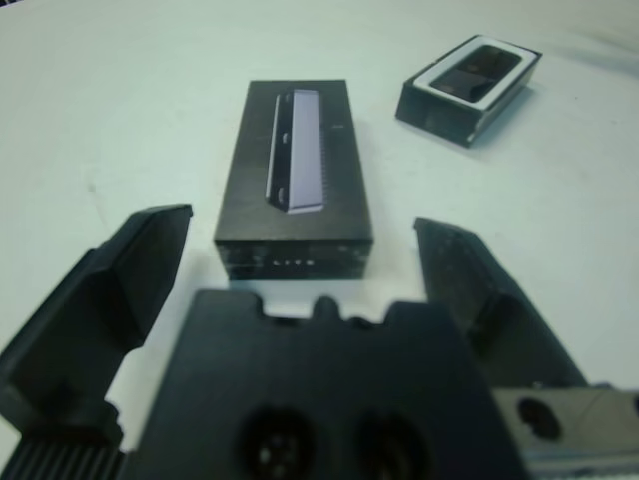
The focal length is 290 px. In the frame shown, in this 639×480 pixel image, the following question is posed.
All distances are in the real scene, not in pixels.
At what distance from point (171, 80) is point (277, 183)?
167mm

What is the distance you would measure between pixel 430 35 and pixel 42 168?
31.3 cm

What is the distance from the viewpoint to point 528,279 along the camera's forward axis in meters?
0.115

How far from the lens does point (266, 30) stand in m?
0.272

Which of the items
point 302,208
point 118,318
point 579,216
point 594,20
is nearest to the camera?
point 118,318

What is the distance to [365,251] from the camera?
101 millimetres

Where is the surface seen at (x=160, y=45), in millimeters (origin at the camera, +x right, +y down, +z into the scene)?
(-124, -172, 257)

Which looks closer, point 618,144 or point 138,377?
point 138,377

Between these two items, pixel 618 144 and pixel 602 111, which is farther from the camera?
pixel 602 111

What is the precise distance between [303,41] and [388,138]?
0.494 ft

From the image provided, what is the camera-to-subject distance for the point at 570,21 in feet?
0.962

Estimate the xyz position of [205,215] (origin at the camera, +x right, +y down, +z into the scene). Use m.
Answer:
(-0.045, -0.012, 0.137)

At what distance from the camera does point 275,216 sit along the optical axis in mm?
102

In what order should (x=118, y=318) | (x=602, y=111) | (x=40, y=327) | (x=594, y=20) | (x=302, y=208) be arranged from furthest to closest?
1. (x=594, y=20)
2. (x=602, y=111)
3. (x=302, y=208)
4. (x=118, y=318)
5. (x=40, y=327)

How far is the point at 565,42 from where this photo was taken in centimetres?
25.8

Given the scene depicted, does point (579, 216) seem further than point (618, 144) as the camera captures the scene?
No

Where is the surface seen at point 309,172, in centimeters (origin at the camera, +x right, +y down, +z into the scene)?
(0.3, -2.7, 11.4)

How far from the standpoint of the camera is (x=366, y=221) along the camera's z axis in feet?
0.330

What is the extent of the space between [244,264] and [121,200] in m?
0.081

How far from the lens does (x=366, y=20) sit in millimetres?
286

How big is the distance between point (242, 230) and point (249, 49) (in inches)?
8.61

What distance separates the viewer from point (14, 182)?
0.505ft

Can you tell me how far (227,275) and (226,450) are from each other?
0.080 meters
